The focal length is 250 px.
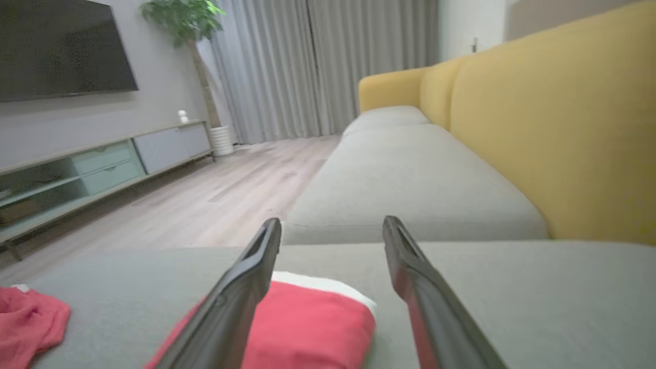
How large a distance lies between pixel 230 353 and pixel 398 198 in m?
0.530

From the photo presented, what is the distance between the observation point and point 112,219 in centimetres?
172.4

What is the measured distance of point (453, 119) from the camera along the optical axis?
1.289 m

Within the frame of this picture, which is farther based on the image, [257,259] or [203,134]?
[203,134]

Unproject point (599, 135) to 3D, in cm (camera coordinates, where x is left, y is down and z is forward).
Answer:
(-43.0, -11.1, 37.9)

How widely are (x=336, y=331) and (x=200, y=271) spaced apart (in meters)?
0.266

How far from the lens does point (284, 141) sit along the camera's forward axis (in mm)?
3648

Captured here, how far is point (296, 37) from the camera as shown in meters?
3.205

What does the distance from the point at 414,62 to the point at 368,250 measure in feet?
11.180

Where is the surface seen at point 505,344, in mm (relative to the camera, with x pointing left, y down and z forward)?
(-149, 117, 207)

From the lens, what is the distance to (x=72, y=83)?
178.8 centimetres

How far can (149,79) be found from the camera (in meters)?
2.512

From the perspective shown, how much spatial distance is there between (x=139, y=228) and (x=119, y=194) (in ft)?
3.731

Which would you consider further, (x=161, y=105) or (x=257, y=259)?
(x=161, y=105)

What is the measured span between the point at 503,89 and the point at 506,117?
0.309 feet

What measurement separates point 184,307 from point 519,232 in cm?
56.1

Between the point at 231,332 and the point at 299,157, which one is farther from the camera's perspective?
the point at 299,157

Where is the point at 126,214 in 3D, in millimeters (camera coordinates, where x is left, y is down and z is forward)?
(1450, 67, 1779)

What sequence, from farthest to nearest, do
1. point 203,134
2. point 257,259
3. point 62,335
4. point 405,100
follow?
1. point 203,134
2. point 405,100
3. point 62,335
4. point 257,259

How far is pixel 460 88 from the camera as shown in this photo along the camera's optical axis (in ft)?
3.737

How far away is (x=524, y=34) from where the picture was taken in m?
1.152

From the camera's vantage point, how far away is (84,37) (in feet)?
6.101

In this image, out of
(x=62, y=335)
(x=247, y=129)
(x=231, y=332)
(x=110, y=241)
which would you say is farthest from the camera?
(x=247, y=129)
